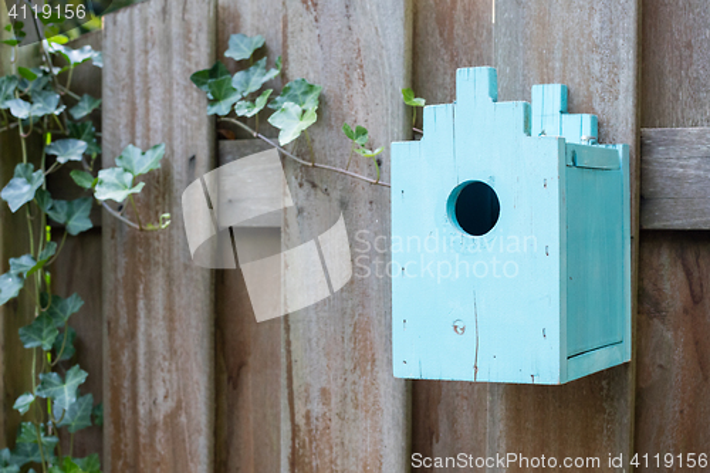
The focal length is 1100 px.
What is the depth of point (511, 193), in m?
0.75
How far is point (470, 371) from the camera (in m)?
0.76
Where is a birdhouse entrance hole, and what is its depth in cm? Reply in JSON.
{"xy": [474, 208], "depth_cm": 85.2}
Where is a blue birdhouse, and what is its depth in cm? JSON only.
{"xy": [510, 242], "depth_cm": 74.7}
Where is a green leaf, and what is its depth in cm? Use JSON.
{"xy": [298, 95], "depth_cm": 90.9}
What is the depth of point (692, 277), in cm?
84.0
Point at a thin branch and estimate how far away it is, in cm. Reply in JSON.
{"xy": [303, 161], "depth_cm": 92.2}
